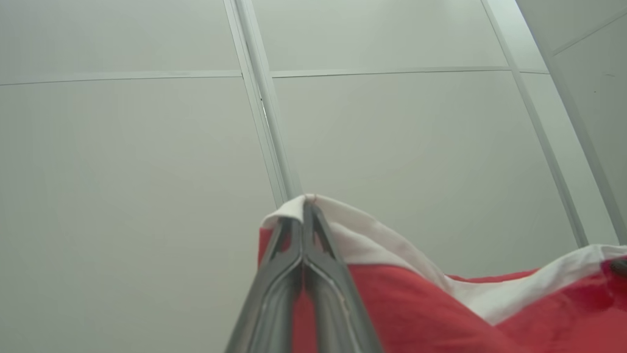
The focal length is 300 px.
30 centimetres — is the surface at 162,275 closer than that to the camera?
no

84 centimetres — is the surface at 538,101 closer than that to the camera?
no

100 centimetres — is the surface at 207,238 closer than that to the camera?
yes

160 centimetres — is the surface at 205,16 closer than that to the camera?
yes

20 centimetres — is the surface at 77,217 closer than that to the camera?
no

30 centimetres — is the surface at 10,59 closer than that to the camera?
no

